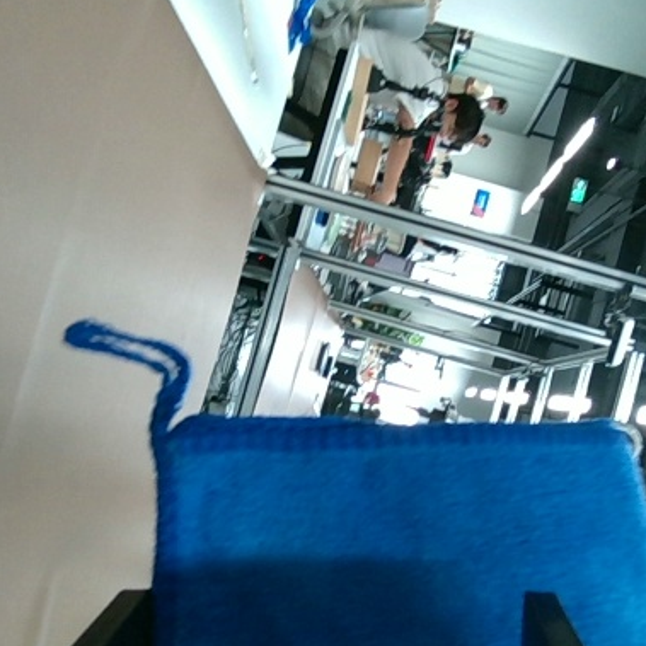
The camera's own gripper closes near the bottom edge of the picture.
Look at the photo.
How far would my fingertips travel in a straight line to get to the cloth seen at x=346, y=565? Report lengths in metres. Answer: 0.024 m away.
